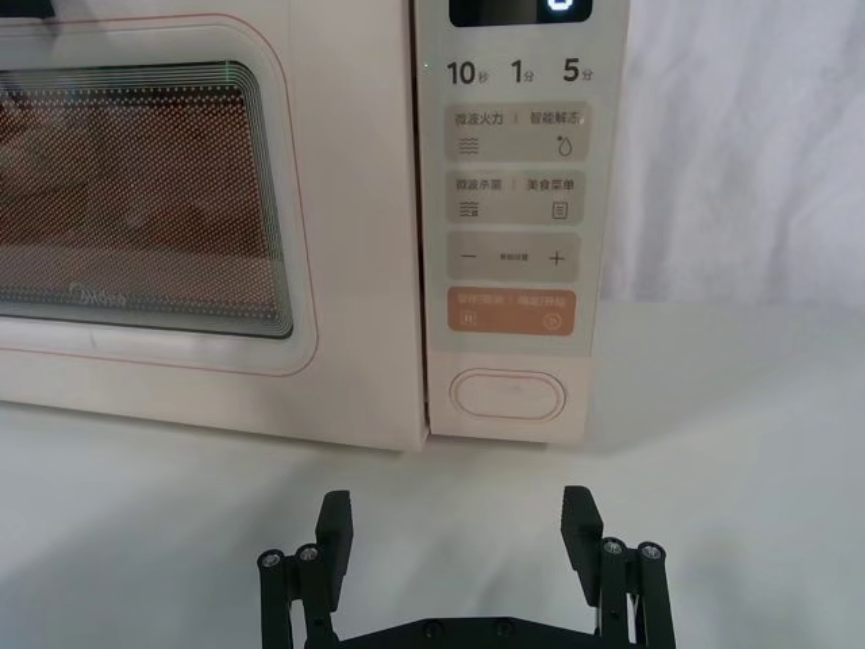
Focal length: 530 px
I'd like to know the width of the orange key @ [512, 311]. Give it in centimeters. Something like 2.2 cm.
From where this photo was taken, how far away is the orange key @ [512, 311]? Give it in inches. The depth is 9.8 in.
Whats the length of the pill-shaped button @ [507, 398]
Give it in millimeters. I'd put the pill-shaped button @ [507, 398] at 57 mm.
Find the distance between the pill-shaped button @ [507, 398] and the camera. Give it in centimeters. Roughly 26.9 cm.
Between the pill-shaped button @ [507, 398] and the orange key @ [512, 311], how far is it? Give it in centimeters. About 4.8 cm.
